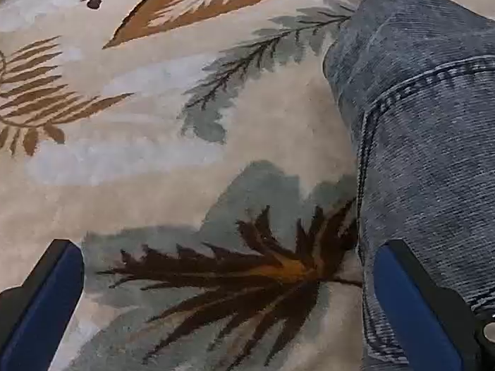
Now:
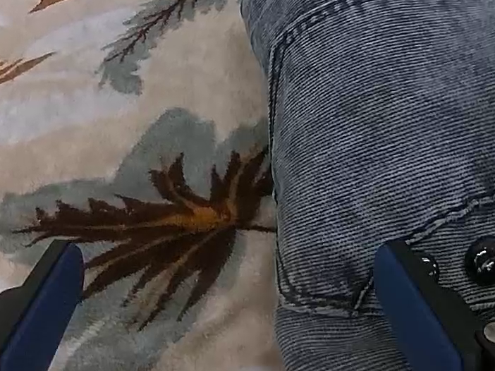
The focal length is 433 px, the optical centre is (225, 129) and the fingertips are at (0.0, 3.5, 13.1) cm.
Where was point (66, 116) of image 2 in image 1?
[150, 160]
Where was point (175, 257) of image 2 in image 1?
[262, 305]
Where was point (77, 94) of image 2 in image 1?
[160, 139]
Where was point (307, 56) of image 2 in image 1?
[401, 125]
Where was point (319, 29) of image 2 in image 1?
[413, 101]
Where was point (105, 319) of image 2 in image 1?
[192, 361]
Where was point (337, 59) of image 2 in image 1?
[429, 131]
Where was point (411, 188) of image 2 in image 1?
[490, 250]
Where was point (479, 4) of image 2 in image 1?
out of view
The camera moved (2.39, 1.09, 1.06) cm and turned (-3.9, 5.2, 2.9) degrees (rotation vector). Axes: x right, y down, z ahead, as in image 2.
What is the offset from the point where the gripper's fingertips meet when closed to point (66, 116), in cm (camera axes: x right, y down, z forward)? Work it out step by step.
In image 1: (150, 160)
Lens distortion: too large to triangulate
Depth by eye ≈ 23.0 cm
Right of the camera ≈ -8.9 cm
Down from the camera ≈ -0.8 cm
Offset = (right, down, depth) - fingertips = (-8.9, -0.8, 23.0) - (0.0, 3.5, 13.1) = (-8.9, -4.3, 9.9) cm
Is that point where the fingertips would close? no
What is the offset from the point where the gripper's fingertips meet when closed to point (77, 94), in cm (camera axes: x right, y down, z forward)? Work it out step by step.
In image 1: (160, 139)
Lens distortion: too large to triangulate
Depth by eye ≈ 23.9 cm
Right of the camera ≈ -8.6 cm
Down from the camera ≈ -2.0 cm
Offset = (right, down, depth) - fingertips = (-8.6, -2.0, 23.9) - (0.0, 3.5, 13.1) = (-8.6, -5.5, 10.8) cm
Is that point where the fingertips would close? no
